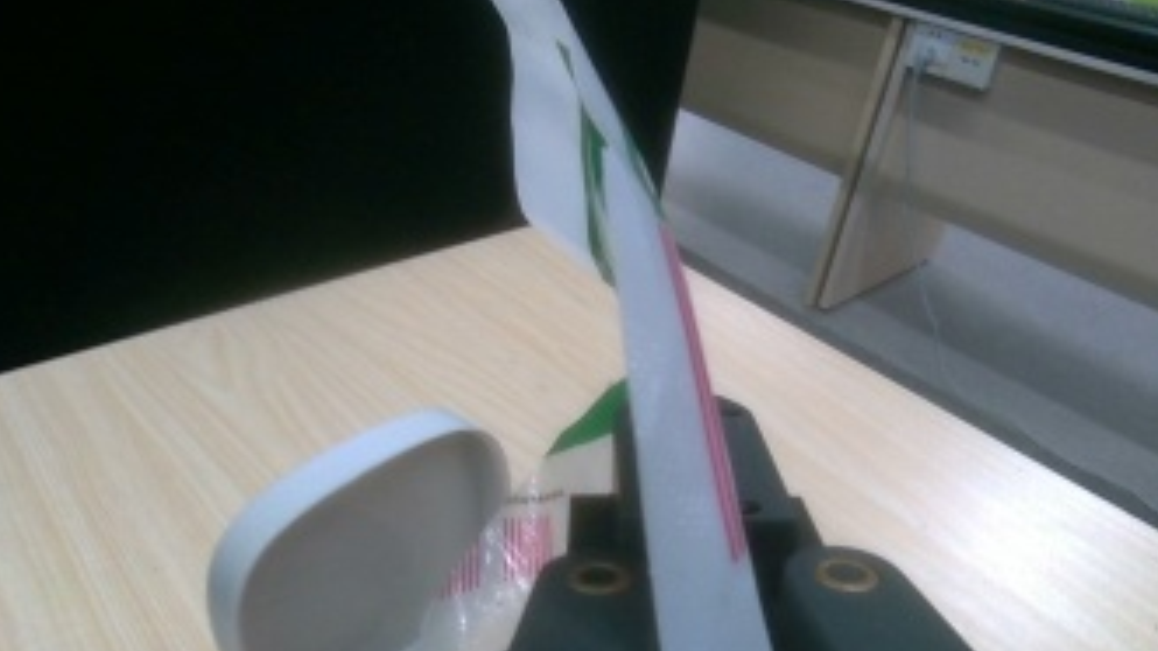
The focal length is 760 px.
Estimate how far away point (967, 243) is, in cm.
230.5
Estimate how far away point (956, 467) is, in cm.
47.2
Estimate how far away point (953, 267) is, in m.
2.194
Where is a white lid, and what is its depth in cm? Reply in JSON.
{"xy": [344, 544], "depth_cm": 16.1}
